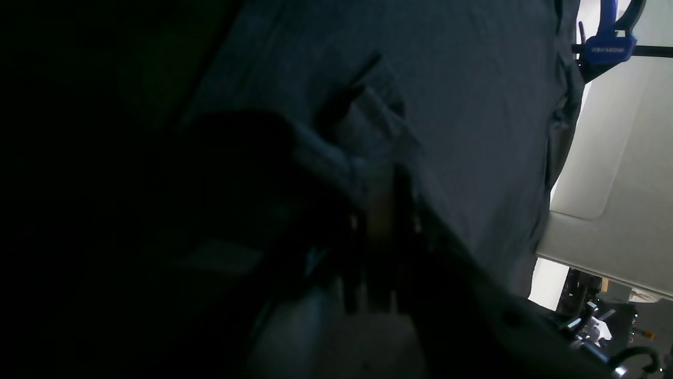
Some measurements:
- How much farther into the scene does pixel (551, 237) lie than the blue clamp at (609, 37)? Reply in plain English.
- Pixel (551, 237) is 7.9 inches farther back.
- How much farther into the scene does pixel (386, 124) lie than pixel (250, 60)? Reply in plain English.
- Pixel (386, 124) is 2.8 inches farther back.
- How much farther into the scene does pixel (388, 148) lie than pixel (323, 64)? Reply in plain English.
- Pixel (388, 148) is 1.9 inches farther back.
